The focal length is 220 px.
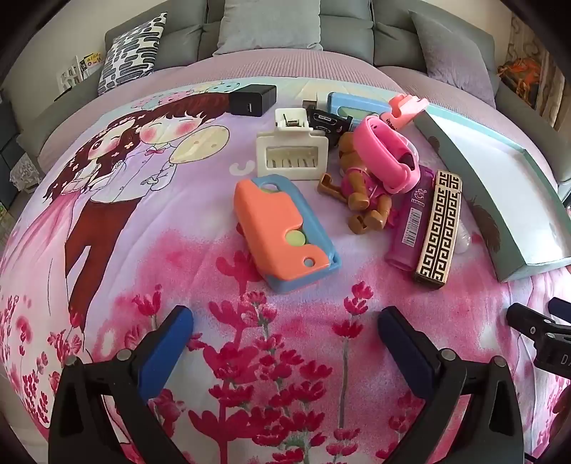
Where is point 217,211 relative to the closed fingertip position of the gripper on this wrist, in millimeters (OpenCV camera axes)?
(-44, -58, 9)

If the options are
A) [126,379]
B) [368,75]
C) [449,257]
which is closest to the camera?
[126,379]

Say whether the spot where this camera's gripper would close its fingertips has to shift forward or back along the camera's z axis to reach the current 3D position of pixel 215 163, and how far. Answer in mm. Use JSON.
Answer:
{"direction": "forward", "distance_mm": 39}

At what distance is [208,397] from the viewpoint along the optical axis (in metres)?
0.081

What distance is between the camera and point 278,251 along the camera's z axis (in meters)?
0.103

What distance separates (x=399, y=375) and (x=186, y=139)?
26.5 cm

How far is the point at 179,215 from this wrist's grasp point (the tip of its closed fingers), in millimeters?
92

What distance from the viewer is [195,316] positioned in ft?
0.339

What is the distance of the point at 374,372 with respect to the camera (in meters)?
0.086

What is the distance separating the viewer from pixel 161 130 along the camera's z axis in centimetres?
21.0

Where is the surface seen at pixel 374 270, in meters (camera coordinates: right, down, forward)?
(0.051, 0.014, 0.117)

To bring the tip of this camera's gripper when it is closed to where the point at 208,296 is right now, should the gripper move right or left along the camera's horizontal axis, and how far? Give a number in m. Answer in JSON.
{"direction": "left", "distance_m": 0.040}

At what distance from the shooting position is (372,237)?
12.9 cm

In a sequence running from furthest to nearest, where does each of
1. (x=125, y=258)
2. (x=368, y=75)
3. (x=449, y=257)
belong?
(x=368, y=75) → (x=125, y=258) → (x=449, y=257)

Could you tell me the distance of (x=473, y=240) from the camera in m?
0.125

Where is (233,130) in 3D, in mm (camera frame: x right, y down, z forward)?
(-52, -119, 199)

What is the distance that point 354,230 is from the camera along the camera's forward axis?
13.0cm

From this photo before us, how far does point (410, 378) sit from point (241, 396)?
74 mm

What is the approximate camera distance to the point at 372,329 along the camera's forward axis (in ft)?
0.324

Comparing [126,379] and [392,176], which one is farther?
[392,176]

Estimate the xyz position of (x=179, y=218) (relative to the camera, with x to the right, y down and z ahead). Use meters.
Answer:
(-0.071, -0.019, 0.137)

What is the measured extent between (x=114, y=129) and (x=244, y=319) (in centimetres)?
35.1

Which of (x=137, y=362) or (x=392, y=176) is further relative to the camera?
(x=392, y=176)

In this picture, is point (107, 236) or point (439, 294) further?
point (107, 236)

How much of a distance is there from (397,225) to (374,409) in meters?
0.107

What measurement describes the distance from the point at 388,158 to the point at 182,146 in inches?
7.50

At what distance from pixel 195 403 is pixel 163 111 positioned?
0.341 m
